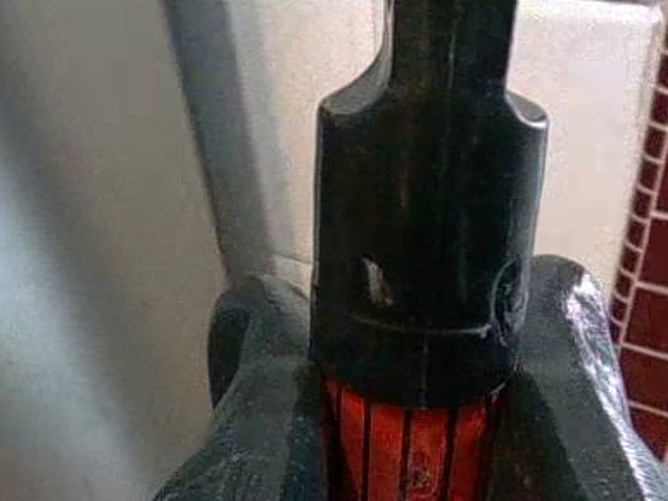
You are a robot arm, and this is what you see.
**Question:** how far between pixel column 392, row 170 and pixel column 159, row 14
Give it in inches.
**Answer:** about 16.5 inches

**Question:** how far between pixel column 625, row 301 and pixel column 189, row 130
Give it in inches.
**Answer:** about 12.2 inches

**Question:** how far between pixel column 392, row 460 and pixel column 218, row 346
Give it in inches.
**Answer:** about 1.5 inches

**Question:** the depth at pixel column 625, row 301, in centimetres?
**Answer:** about 45.5 centimetres

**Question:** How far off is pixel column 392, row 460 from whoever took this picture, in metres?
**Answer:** about 0.076 metres

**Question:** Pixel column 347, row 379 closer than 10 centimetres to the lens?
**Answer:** yep

